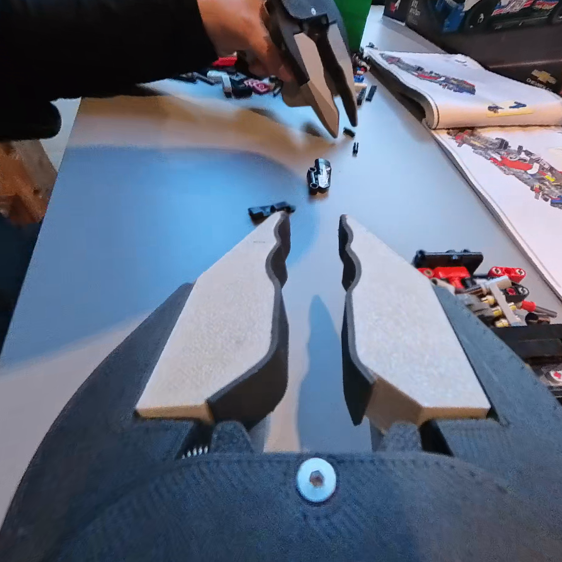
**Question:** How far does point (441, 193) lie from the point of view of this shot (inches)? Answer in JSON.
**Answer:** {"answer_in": 11.7}

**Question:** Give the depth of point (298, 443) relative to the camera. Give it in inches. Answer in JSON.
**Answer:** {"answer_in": 6.8}

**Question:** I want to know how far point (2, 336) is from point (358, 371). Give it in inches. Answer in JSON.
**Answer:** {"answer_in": 9.0}

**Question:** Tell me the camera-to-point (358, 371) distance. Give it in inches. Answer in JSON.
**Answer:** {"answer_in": 2.8}

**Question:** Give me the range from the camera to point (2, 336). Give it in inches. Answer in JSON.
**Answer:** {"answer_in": 8.5}

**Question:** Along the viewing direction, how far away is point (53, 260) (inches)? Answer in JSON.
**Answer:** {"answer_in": 9.5}

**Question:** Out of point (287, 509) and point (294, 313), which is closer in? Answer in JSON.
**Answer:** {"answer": "point (287, 509)"}

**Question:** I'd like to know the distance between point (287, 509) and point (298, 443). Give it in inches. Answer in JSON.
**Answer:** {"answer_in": 5.2}

